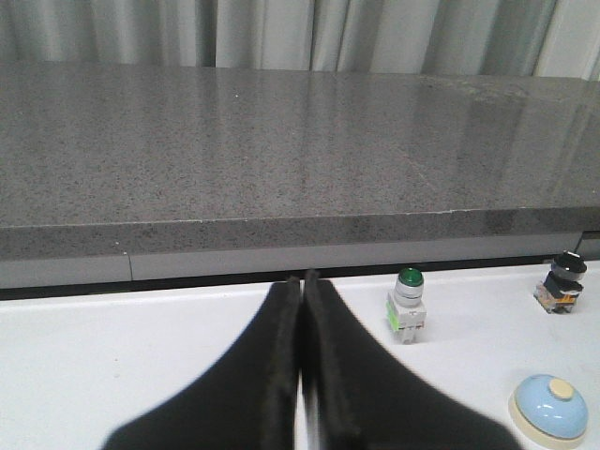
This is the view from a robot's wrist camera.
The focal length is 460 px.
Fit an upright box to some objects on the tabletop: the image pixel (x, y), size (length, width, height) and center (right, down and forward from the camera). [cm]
light blue round object: [556, 413]; [5.4, 4.1, 4.1]; [21.8, 16.3, 41.3] cm
small bottle with green cap: [406, 311]; [3.5, 2.3, 7.9]; [10.9, 8.8, 48.1] cm

